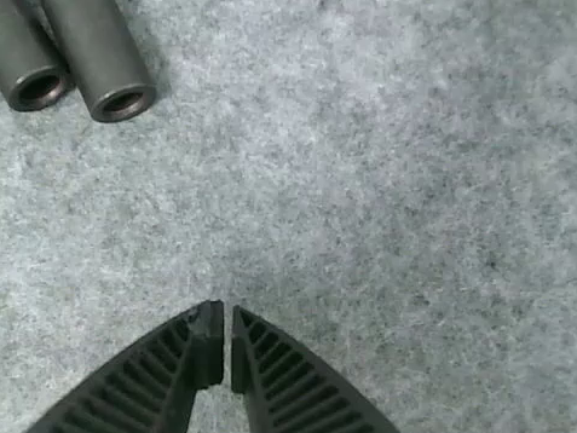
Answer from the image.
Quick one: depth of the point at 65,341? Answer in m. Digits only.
0.138
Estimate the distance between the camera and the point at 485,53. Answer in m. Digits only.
0.149
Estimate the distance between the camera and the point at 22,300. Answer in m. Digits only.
0.139
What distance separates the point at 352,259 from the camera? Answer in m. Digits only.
0.142
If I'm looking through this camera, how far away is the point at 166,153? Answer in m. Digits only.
0.145
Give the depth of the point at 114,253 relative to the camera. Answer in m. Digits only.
0.141
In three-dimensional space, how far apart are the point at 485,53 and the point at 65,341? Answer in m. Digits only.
0.134
